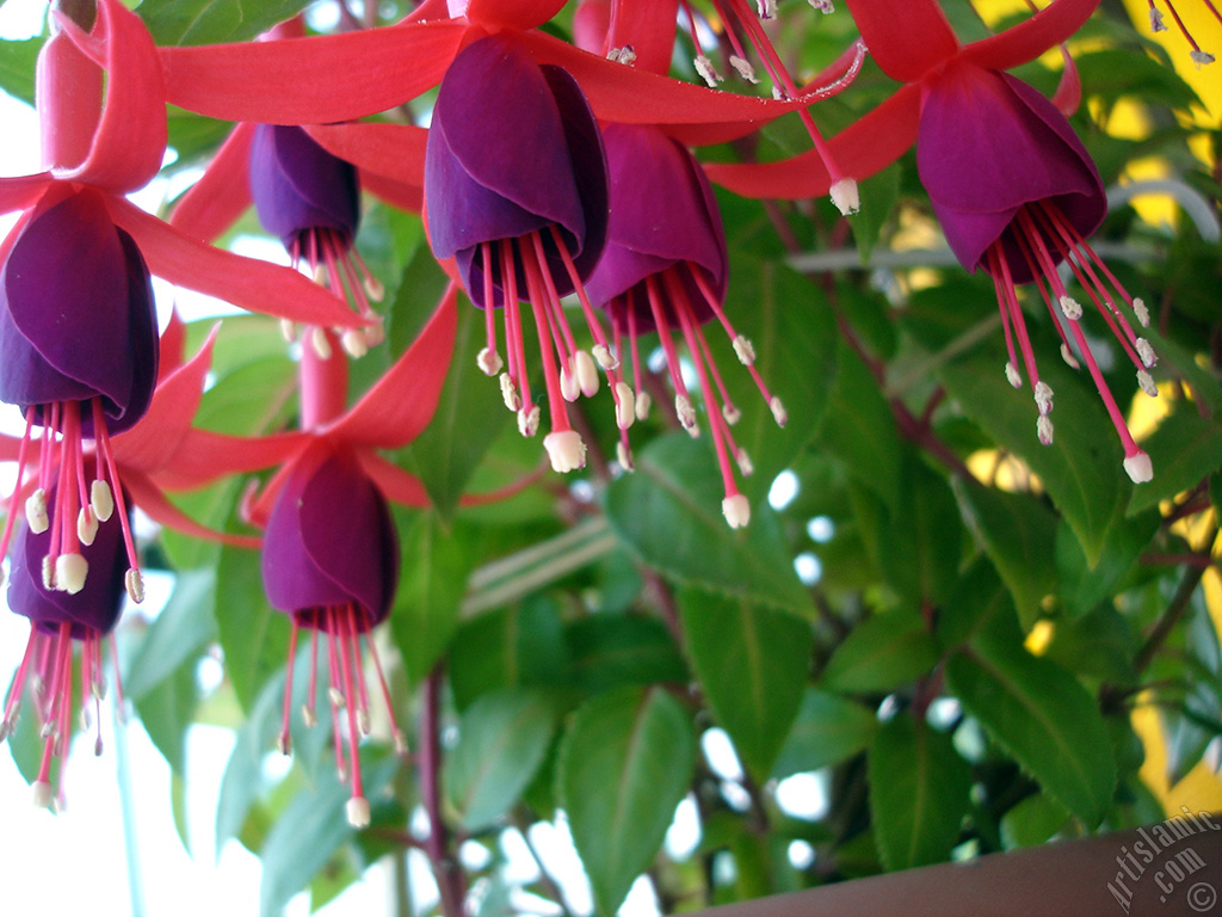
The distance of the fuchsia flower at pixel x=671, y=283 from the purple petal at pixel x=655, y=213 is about 1.6 cm.
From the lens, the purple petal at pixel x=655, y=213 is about 16.7 cm away.
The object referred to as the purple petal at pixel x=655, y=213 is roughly 2.3 cm long.
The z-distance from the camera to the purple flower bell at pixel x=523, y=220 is 15.4 cm.
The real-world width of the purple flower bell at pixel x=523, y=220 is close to 1.9 cm.
